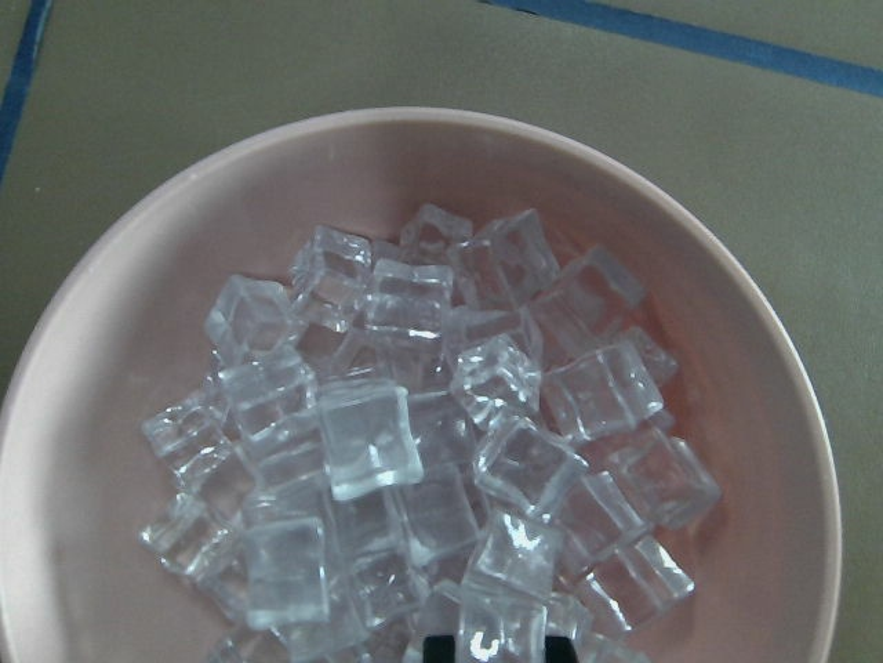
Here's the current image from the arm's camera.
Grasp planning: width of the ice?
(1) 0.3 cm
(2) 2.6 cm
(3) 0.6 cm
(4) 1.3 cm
(2)
